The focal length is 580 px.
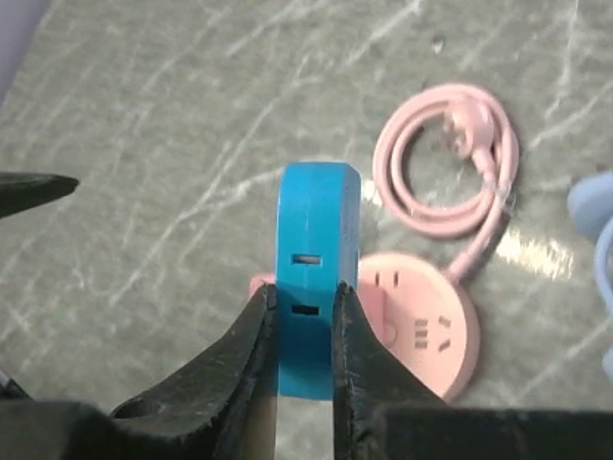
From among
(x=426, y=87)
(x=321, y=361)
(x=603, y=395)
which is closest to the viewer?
(x=321, y=361)

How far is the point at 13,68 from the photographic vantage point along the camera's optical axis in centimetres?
73.7

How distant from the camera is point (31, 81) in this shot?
670 mm

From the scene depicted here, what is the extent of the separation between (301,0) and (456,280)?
0.911 feet

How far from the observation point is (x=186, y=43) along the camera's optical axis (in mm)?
548

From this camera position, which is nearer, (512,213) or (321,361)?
(321,361)

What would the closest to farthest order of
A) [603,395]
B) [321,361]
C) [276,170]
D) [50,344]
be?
[321,361] → [603,395] → [276,170] → [50,344]

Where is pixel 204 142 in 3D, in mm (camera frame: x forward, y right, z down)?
(507, -89, -76)

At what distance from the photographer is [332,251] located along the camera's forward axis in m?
0.144

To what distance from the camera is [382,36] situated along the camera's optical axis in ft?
1.427

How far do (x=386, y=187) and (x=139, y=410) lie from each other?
0.330m

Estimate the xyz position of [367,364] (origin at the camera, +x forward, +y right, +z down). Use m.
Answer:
(0.093, 0.010, 0.022)

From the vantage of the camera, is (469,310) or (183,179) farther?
(183,179)

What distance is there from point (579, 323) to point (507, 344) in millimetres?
43

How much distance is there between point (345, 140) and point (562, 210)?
16.3 centimetres

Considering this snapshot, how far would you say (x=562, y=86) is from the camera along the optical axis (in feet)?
1.170

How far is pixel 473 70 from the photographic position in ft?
1.282

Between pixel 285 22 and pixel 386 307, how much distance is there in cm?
26.8

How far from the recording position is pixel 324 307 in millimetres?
144

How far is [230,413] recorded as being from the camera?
0.076 meters

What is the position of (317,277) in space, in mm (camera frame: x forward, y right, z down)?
(144, 3, 12)

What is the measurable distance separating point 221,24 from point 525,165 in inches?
12.20

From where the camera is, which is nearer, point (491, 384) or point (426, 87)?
point (491, 384)
